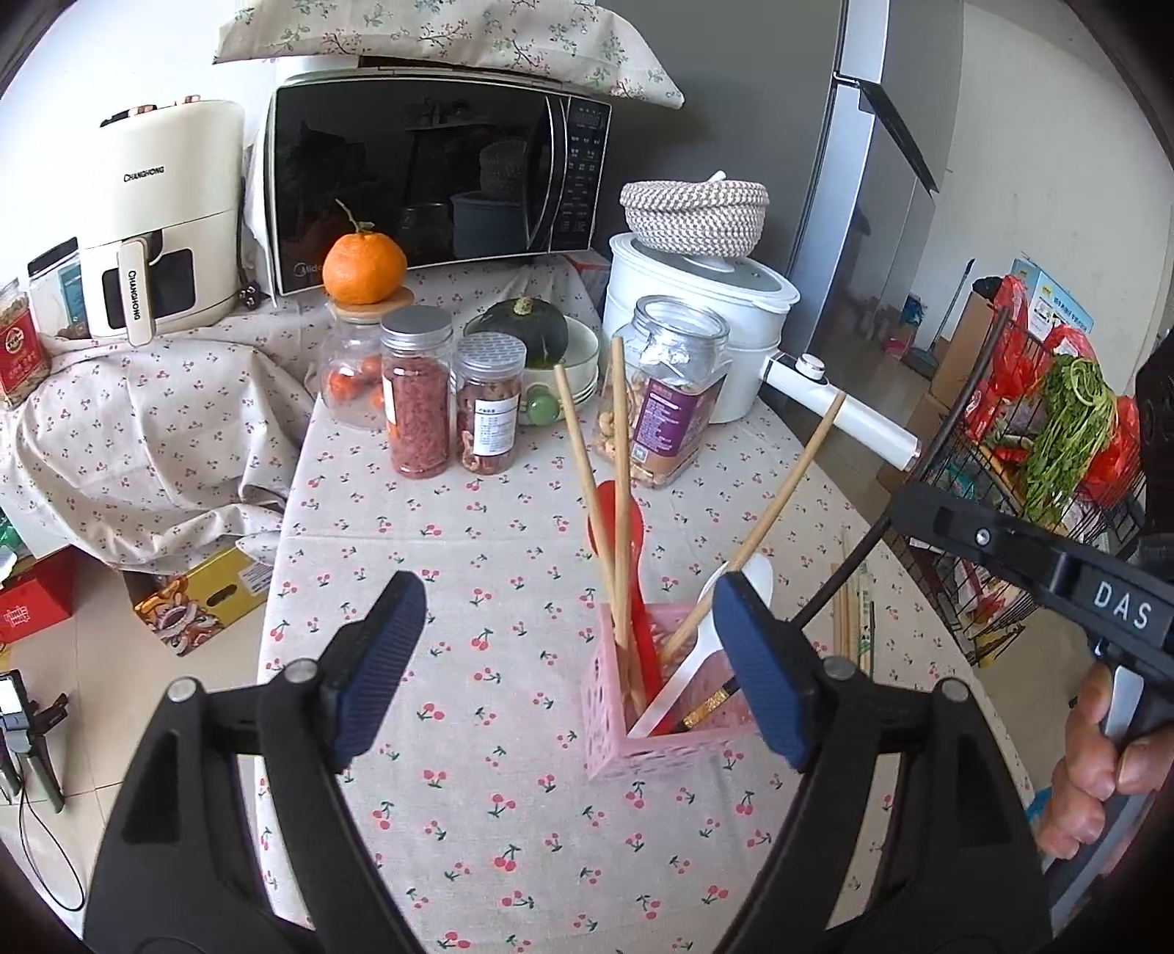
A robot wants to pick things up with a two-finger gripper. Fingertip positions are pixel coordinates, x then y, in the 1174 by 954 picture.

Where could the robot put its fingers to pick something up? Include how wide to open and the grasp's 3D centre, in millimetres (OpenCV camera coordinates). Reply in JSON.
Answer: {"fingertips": [[806, 564], [856, 613]], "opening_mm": 29, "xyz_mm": [99, 48, 143]}

